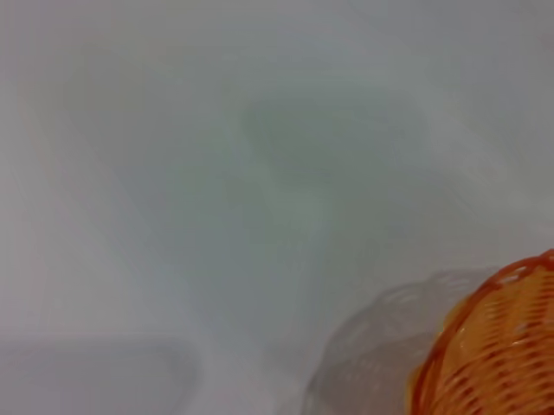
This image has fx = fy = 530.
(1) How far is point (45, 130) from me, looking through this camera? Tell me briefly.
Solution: Roughly 25.9 centimetres from the viewpoint.
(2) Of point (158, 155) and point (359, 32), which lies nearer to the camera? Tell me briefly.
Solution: Point (158, 155) is closer to the camera.
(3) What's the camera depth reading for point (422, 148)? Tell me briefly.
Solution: It's about 30.5 centimetres away.
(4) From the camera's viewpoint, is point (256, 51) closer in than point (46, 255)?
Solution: no
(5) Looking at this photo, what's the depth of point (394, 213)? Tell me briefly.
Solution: The depth is 28.1 centimetres.
